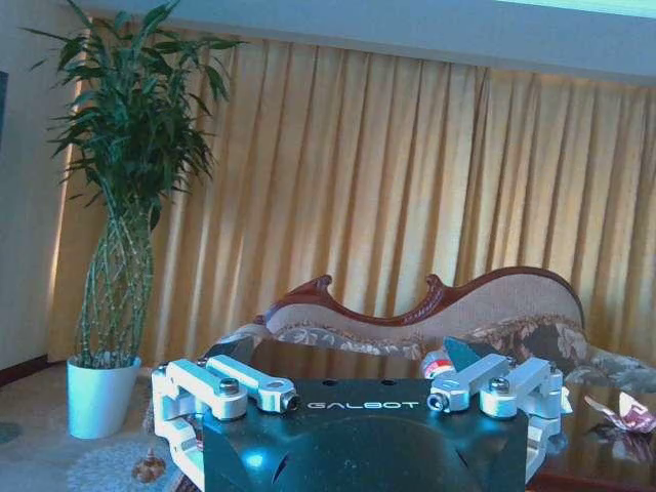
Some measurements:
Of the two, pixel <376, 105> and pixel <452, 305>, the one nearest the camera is pixel <452, 305>.
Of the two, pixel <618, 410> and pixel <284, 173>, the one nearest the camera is pixel <618, 410>.
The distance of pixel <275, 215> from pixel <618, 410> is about 7 feet.
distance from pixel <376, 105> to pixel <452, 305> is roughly 5 feet
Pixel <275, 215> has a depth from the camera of 9 feet.
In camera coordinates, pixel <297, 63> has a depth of 9 feet.
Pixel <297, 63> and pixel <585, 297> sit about 8 feet from each other.
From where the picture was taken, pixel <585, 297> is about 9 feet away.
